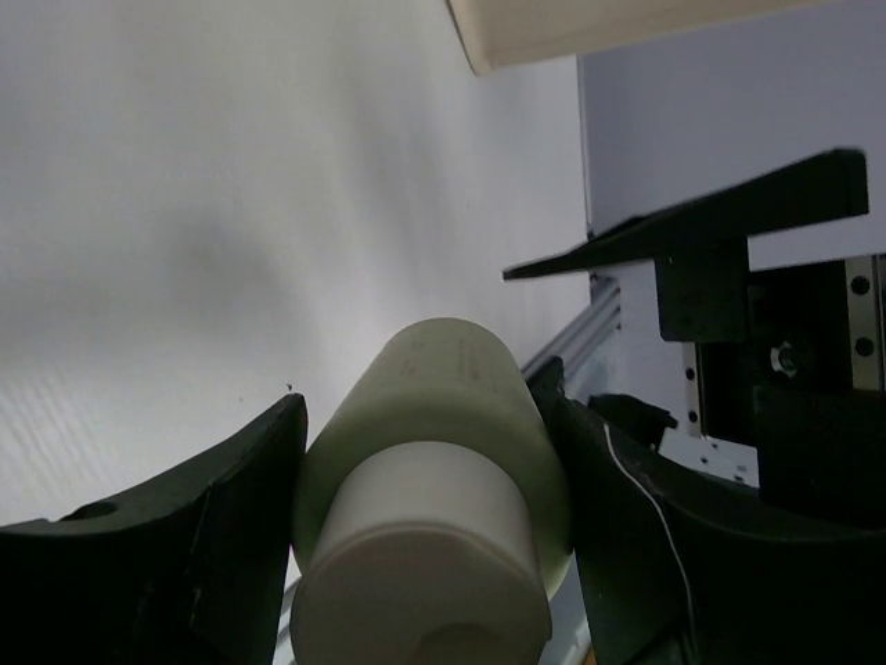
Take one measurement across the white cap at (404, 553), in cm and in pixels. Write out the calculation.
Real size ≈ 3.9 cm
Edges: (314, 553), (535, 553)
Apparent size = 535 - 314 = 221 px
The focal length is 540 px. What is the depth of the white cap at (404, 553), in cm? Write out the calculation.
Depth = focal length * real size / apparent size = 540 * 3.9 / 221 = 9.5 cm
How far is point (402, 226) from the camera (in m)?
0.400
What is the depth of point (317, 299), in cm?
34.5
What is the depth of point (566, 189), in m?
0.617
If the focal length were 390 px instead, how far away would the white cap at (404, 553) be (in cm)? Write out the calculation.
Depth = focal length * real size / apparent size = 390 * 3.9 / 221 = 6.9 cm
